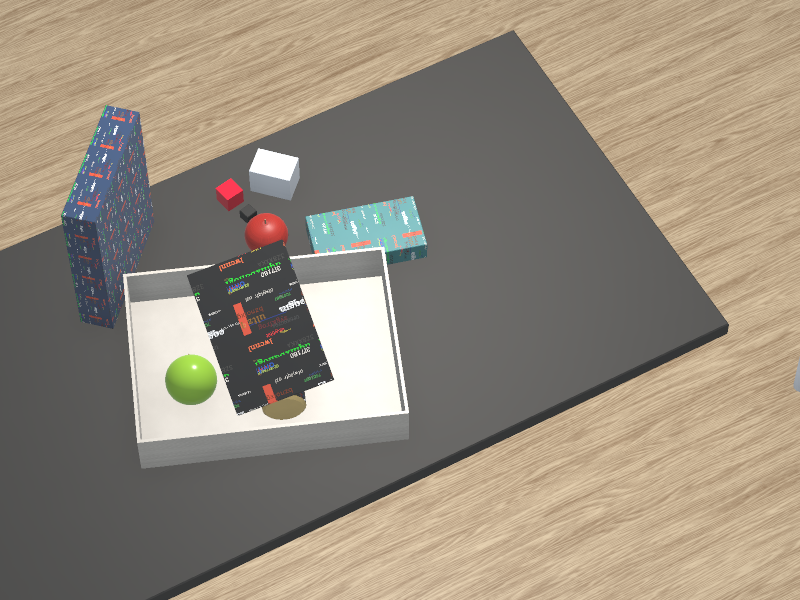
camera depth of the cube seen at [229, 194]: 4.21 m
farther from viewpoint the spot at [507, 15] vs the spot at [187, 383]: the spot at [507, 15]
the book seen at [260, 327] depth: 3.95 m
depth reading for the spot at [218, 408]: 4.02 m
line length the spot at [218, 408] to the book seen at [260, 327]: 0.16 m
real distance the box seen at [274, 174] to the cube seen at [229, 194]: 0.08 m
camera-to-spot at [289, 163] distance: 4.21 m
